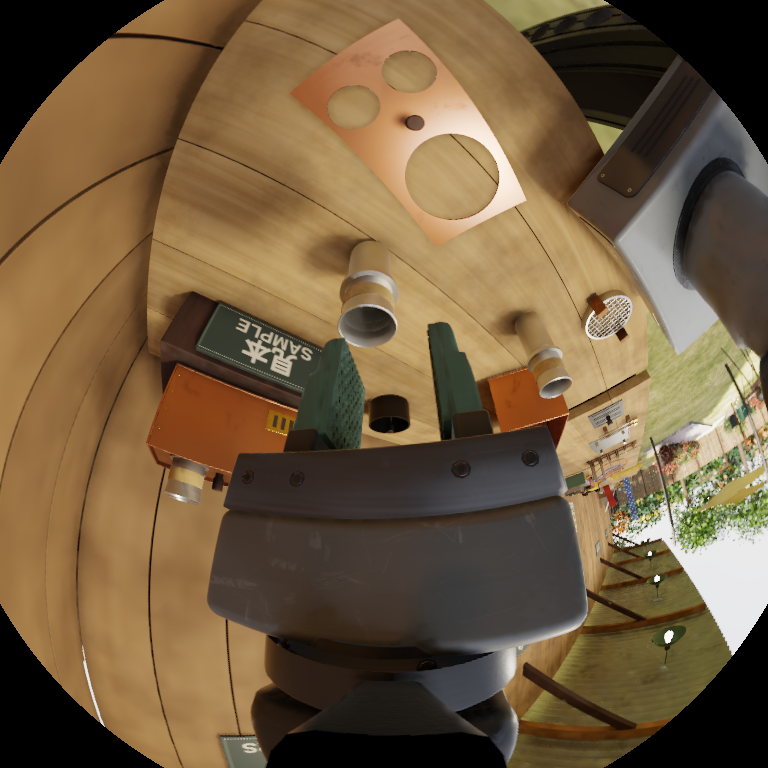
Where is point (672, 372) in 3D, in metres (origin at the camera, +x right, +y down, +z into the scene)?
(3.432, -0.137, 1.824)

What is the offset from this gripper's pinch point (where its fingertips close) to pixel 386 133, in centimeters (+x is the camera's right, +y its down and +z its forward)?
(-0.2, -21.7, 3.6)

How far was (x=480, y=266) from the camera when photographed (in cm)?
29.6

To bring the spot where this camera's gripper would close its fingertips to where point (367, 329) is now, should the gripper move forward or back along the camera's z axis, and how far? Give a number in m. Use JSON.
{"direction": "forward", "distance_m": 0.115}

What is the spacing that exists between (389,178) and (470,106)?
0.369ft

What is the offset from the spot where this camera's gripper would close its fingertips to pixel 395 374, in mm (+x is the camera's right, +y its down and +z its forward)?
(17, -6, 355)

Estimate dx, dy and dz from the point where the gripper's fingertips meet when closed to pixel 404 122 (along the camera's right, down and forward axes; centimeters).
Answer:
(1.4, -22.4, 2.7)

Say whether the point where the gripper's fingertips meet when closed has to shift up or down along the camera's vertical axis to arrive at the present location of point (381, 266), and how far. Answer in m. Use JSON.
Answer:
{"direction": "up", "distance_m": 0.101}

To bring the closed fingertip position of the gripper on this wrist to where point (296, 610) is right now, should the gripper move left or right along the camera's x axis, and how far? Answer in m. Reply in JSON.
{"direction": "left", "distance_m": 0.024}

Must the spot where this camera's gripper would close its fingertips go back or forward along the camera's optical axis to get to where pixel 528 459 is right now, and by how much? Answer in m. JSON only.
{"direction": "back", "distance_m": 0.074}

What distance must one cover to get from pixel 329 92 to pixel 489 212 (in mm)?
205

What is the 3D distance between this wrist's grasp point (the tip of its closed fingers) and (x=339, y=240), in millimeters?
212

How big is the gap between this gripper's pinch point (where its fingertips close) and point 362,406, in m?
0.028

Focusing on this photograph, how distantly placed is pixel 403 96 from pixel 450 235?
16.3 cm

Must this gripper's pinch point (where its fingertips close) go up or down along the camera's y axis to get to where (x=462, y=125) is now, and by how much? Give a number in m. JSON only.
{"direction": "up", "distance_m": 0.226}

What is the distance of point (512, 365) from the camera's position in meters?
0.465

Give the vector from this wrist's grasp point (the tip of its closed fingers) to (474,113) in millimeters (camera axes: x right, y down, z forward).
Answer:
(78, -235, 12)

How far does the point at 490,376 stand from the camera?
49.4 cm

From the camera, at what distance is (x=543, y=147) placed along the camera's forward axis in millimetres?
159

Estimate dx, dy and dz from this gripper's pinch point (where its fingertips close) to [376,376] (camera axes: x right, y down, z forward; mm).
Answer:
(-18, -2, 359)
